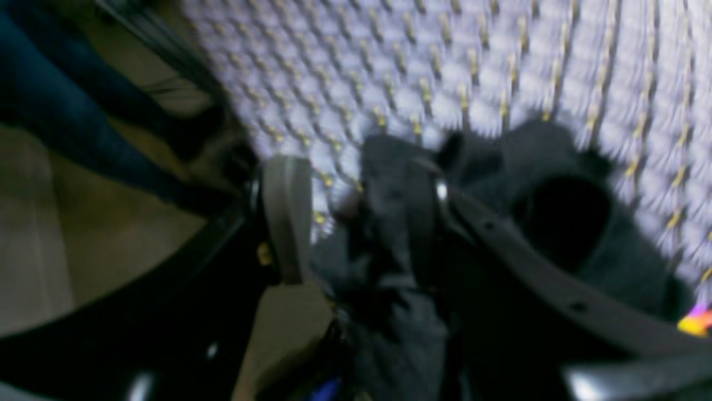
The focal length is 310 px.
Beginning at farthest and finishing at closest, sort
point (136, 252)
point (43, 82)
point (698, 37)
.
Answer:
point (136, 252) → point (43, 82) → point (698, 37)

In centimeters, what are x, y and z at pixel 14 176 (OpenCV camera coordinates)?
(-131.2, -9.4, 114.4)

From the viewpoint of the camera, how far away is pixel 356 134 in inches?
9.01

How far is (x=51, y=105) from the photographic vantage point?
1.925 feet

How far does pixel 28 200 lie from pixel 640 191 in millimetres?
1702

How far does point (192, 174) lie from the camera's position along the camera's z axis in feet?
3.47

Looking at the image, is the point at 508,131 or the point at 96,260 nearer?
the point at 508,131

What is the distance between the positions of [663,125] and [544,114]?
7.3cm

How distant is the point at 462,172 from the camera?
18.2 centimetres

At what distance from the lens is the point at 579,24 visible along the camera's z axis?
214 mm

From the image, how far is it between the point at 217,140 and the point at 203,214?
259mm

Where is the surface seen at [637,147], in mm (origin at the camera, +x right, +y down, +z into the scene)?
(183, -35, 197)

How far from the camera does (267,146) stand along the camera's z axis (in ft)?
0.79

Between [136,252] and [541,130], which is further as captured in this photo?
[136,252]

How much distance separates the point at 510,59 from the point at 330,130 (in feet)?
0.46

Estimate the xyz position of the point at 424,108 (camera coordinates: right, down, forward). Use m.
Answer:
(0.050, -0.068, 0.224)

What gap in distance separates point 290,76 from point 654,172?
0.865 ft

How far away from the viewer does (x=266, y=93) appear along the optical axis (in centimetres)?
24.8

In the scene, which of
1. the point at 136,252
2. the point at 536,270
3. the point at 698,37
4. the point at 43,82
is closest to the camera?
the point at 536,270

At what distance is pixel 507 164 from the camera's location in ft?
0.60

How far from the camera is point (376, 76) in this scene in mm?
233

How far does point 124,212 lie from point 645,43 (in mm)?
1386

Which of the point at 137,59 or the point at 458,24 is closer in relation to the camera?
the point at 458,24
